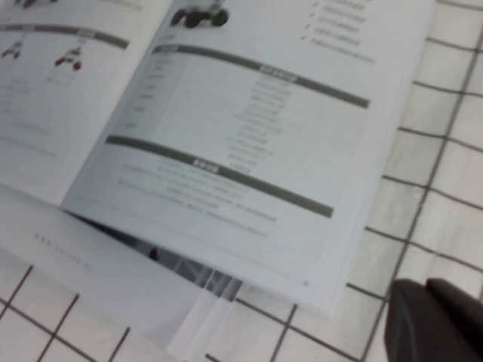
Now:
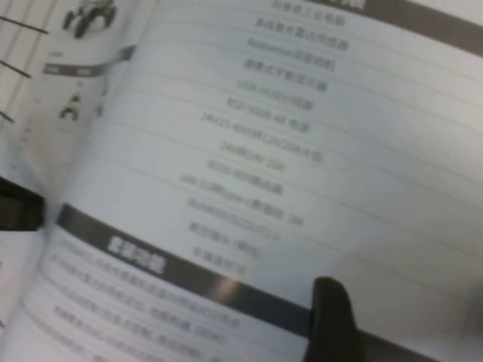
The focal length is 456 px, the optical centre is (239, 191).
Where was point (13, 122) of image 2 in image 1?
out of view
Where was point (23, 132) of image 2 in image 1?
out of view
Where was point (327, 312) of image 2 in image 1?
on the gripper
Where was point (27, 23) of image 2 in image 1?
out of view
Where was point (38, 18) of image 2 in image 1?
out of view
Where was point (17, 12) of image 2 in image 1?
out of view
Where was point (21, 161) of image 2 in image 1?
out of view
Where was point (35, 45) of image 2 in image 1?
out of view
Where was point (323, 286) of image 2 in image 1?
on the gripper
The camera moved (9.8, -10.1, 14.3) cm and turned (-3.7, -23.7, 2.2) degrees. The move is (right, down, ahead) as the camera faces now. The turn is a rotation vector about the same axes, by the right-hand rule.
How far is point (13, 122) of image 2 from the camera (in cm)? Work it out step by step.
Match in image 1: out of view, so can't triangulate
Estimated depth ~ 36.6 cm
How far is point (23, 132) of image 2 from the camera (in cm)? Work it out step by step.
Match in image 1: out of view, so can't triangulate
Estimated depth ~ 32.9 cm
